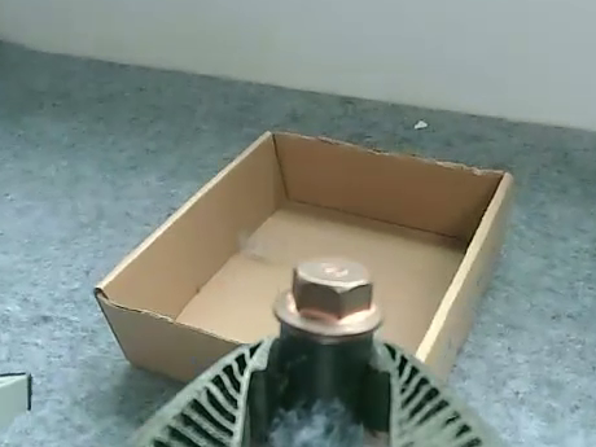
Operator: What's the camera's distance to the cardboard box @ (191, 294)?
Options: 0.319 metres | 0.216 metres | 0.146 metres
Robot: 0.319 metres
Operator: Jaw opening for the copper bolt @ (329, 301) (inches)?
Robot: 0.8 inches
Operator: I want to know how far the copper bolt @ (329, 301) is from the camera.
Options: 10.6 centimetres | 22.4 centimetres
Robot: 10.6 centimetres
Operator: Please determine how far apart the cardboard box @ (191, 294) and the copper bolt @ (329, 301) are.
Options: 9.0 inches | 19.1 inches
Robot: 9.0 inches
